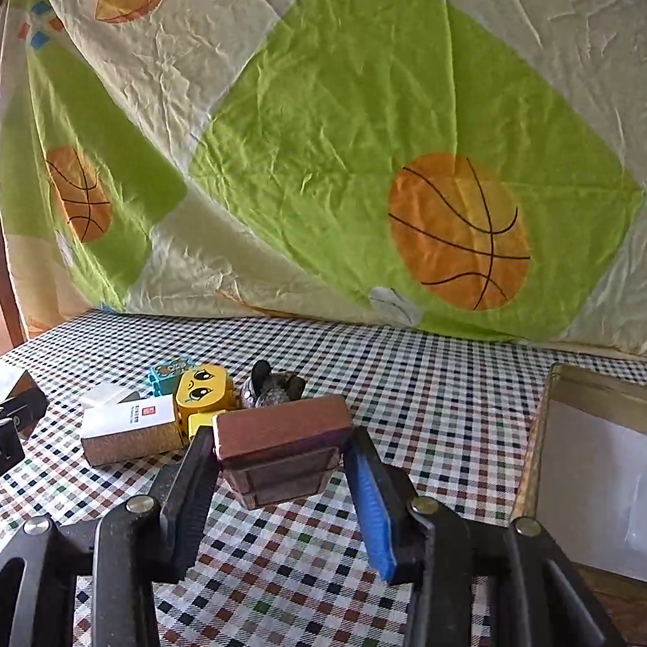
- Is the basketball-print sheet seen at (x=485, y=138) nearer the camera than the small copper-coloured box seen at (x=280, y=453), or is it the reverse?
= small copper-coloured box
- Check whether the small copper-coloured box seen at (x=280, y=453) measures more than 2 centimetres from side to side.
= yes
